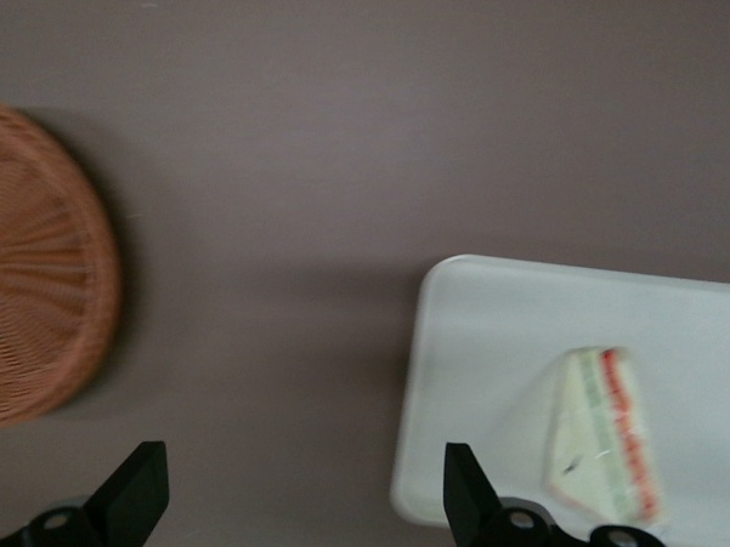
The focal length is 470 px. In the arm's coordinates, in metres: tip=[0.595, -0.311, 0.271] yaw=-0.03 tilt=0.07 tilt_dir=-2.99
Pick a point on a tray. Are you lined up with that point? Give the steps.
Tray: pixel (486, 363)
Going straight down, the gripper lands at: (350, 302)
Offset right in the image ~ 0.124 m
Offset up in the image ~ -0.055 m
Image right, in the arm's axes = (cos(yaw), sin(yaw)) = (cos(-0.03), sin(-0.03)) = (1.000, -0.030)
Image up, in the arm's axes = (-sin(yaw), cos(yaw)) = (0.030, 1.000)
Move = offset right * image right + offset up * image up = 0.124 * (1.000, -0.030) + (-0.055) * (0.030, 1.000) = (0.122, -0.059) m
Target = tip + move = (0.595, -0.311) + (0.122, -0.059) = (0.717, -0.370) m
Length of the move = sqrt(0.122**2 + (-0.059)**2) = 0.136 m
Lined up (within 0.02 m)? 0.136 >= 0.02, so no
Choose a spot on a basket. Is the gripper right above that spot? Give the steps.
Basket: pixel (20, 308)
Going straight down, the gripper lands at: (350, 302)
Offset right in the image ~ -0.308 m
Offset up in the image ~ -0.005 m
Image right, in the arm's axes = (cos(yaw), sin(yaw)) = (cos(-0.03), sin(-0.03)) = (1.000, -0.030)
Image up, in the arm's axes = (-sin(yaw), cos(yaw)) = (0.030, 1.000)
Move = offset right * image right + offset up * image up = -0.308 * (1.000, -0.030) + (-0.005) * (0.030, 1.000) = (-0.308, 0.004) m
Target = tip + move = (0.595, -0.311) + (-0.308, 0.004) = (0.287, -0.307) m
Length of the move = sqrt((-0.308)**2 + 0.004**2) = 0.308 m
Lined up (within 0.02 m)? 0.308 >= 0.02, so no
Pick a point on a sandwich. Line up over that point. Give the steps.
Sandwich: pixel (605, 436)
Going straight down, the gripper lands at: (350, 302)
Offset right in the image ~ 0.228 m
Offset up in the image ~ -0.117 m
Image right, in the arm's axes = (cos(yaw), sin(yaw)) = (cos(-0.03), sin(-0.03)) = (1.000, -0.030)
Image up, in the arm's axes = (-sin(yaw), cos(yaw)) = (0.030, 1.000)
Move = offset right * image right + offset up * image up = 0.228 * (1.000, -0.030) + (-0.117) * (0.030, 1.000) = (0.224, -0.124) m
Target = tip + move = (0.595, -0.311) + (0.224, -0.124) = (0.819, -0.435) m
Length of the move = sqrt(0.224**2 + (-0.124)**2) = 0.256 m
Lined up to begin with (within 0.02 m)? 0.256 >= 0.02, so no
